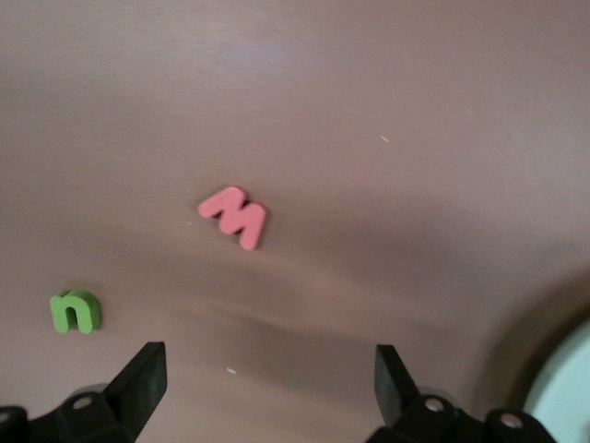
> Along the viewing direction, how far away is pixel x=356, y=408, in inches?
Depth: 8.8 inches.
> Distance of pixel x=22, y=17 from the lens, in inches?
I'd say 6.9 inches.
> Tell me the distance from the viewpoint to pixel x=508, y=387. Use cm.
It's roughly 21.4 centimeters from the lens.
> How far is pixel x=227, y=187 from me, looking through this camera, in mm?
191 millimeters, roughly.
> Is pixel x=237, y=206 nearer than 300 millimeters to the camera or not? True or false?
true
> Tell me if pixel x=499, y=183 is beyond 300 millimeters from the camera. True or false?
false
